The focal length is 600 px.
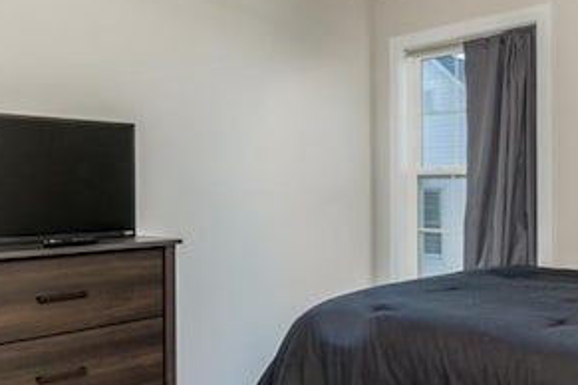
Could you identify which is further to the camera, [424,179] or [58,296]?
[424,179]

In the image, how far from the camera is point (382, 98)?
3820 millimetres

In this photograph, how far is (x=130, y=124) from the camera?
257cm

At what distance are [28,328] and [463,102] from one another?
2.63m

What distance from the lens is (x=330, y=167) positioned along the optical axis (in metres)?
3.61

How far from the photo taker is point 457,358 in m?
1.60

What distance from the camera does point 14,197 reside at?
215 cm

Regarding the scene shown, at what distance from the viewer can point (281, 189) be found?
3351mm

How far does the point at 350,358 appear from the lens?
1.87 meters

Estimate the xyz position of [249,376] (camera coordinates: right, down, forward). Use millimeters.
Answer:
(-195, 954, 3216)

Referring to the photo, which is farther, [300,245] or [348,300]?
[300,245]

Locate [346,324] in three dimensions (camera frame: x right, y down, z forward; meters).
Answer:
(0.19, 0.42, 1.93)

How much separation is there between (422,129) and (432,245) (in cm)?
74

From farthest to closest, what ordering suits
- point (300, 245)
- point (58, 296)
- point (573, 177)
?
point (300, 245)
point (573, 177)
point (58, 296)

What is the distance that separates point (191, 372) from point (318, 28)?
2.02 meters

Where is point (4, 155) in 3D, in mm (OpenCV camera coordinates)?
(-952, -128, 2133)

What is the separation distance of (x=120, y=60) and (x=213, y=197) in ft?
2.56

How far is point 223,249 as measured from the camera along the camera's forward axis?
3099 mm

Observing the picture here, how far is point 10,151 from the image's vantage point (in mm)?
2145

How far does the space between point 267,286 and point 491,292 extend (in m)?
1.45

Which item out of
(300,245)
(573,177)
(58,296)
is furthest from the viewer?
(300,245)

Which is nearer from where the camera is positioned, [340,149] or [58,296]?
[58,296]

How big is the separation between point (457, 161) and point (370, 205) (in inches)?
24.7
